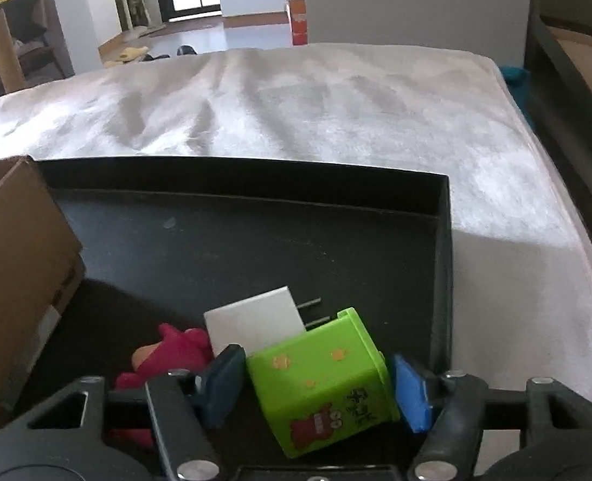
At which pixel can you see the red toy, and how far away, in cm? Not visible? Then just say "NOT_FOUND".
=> column 177, row 350, 17.6 cm
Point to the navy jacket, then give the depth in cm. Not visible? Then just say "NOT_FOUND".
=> NOT_FOUND
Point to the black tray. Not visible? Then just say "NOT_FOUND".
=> column 253, row 236
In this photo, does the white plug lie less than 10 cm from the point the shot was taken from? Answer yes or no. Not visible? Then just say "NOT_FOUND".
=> no
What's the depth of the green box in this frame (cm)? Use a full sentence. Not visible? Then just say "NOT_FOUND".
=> The picture puts the green box at a depth of 12.3 cm.
